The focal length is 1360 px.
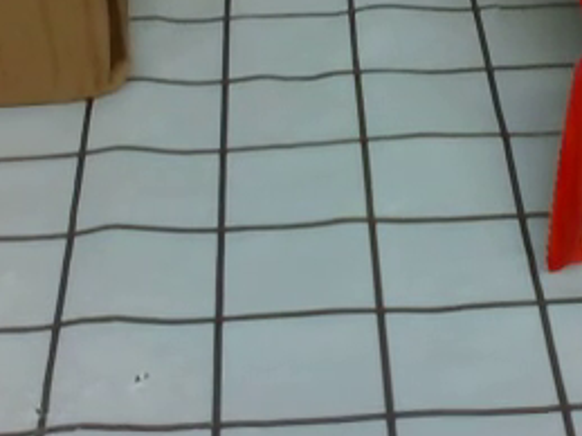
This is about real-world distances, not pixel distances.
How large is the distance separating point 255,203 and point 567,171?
102 millimetres

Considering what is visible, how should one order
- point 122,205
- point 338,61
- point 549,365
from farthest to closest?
point 338,61, point 122,205, point 549,365

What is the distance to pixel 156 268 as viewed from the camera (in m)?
0.429

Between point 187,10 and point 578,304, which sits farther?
point 187,10

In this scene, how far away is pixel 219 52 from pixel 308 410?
0.568 ft

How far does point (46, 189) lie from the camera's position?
0.457 meters

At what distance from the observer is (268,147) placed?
1.545ft

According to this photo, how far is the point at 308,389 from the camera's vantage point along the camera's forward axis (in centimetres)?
39.3

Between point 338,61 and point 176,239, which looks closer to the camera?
point 176,239

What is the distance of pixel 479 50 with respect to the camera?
509 mm

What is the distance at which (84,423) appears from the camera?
38.5 cm

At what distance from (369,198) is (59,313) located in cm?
10.8

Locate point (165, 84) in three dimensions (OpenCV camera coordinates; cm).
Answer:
(-4.6, -4.9, 49.8)

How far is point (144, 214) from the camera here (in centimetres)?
44.8

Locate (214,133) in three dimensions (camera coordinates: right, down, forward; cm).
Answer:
(-2.7, -3.0, 47.7)

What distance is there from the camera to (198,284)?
0.424 m

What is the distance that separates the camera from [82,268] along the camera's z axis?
43.0 centimetres

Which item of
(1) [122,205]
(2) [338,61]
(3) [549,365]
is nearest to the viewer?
(3) [549,365]

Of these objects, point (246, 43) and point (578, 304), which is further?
point (246, 43)

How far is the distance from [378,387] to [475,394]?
28mm

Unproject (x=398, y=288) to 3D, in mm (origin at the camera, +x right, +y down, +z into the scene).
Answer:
(33, 22, 420)

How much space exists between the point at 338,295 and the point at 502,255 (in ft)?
0.181

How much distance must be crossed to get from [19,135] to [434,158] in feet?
0.475
